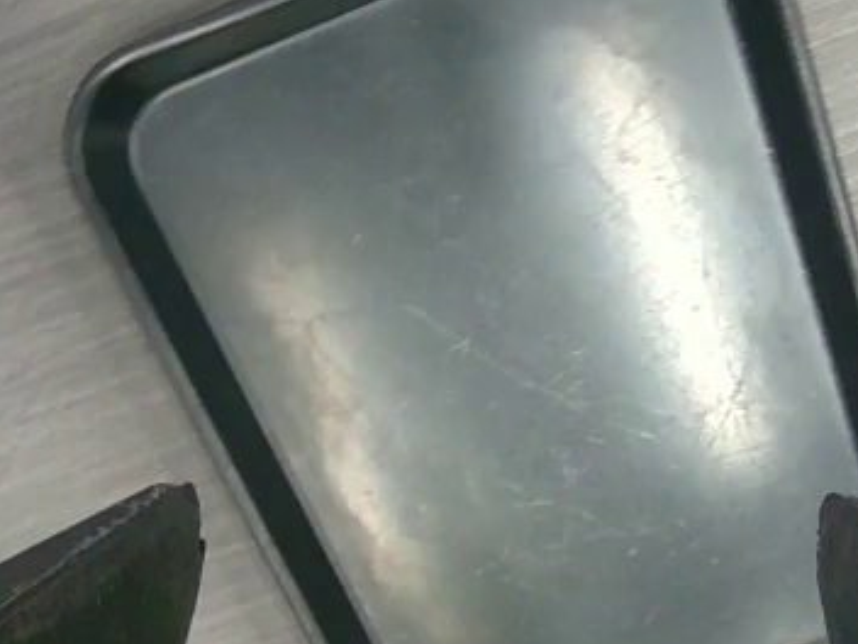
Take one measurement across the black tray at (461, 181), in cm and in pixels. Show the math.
True span ≈ 23.7 cm
Opposite edges: (239, 482), (849, 229)
Span in the image = √((849 − 239)² + (482 − 229)²) = 660 px
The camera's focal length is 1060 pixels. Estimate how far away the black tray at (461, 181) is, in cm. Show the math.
Distance = focal length × true span ÷ span in the image = 1060 × 23.7 ÷ 660 = 38.1 cm
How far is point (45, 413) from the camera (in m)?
0.395
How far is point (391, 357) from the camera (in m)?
0.395
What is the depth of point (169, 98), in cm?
35.8
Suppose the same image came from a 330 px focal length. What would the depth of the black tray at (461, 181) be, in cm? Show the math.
Distance = focal length × true span ÷ span in the image = 330 × 23.7 ÷ 660 = 11.8 cm
